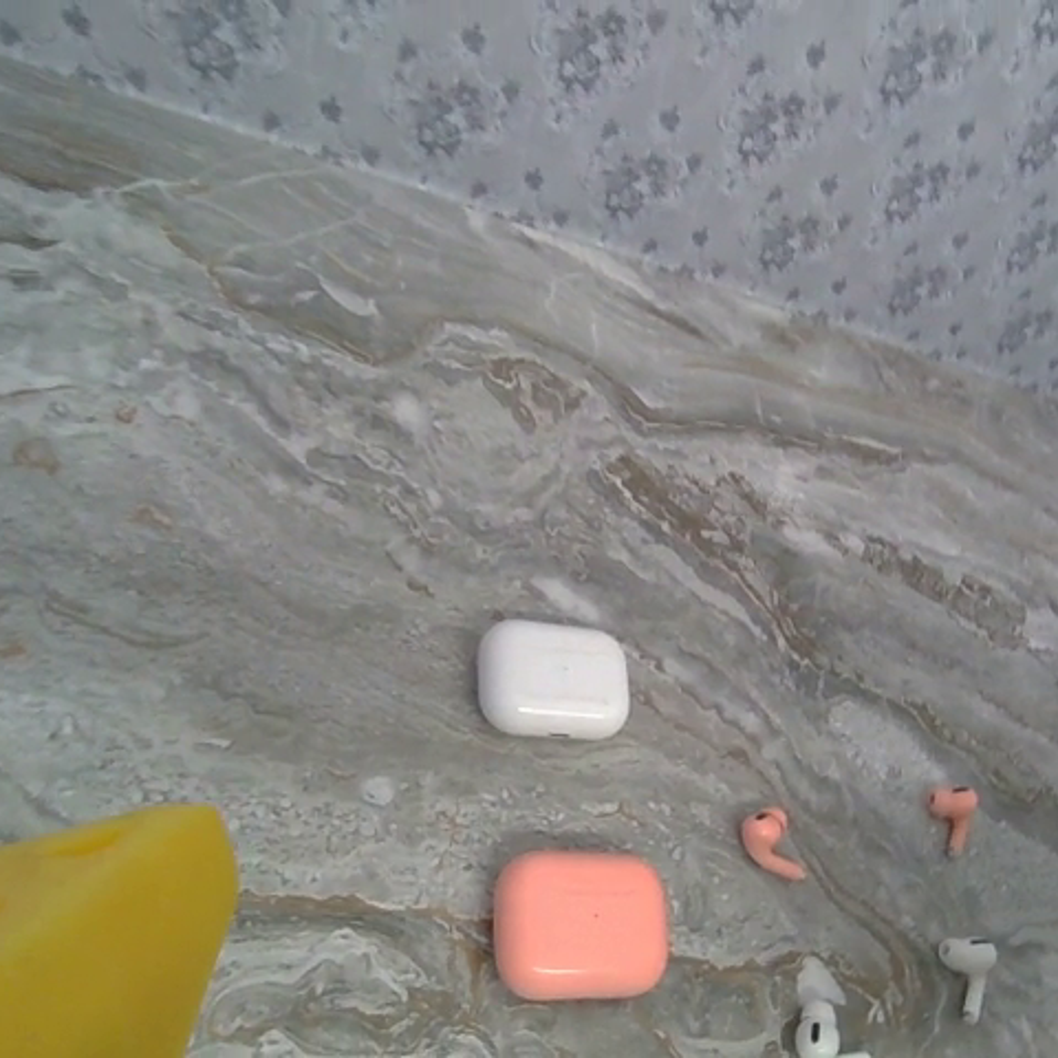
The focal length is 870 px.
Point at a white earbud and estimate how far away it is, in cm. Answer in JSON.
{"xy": [966, 966], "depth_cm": 35.1}
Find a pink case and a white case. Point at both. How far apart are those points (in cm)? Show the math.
Pink case: at (578, 924), depth ≈ 27.7 cm
White case: at (554, 677), depth ≈ 32.4 cm
Difference in the image plane ≈ 7.3 cm
Depth difference = 32.4 - 27.7 = 4.7 cm
Straight-line distance = √(difference in the image plane² + depth difference²) = √(7.3² + 4.7²) = 8.7 cm
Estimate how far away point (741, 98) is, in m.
0.491
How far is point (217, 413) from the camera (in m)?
0.343
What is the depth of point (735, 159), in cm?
52.3
